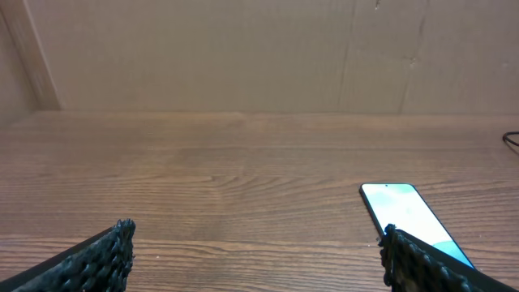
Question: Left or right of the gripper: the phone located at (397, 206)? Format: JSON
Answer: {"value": "right"}

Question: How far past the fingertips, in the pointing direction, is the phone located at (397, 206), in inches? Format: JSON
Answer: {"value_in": 7.7}

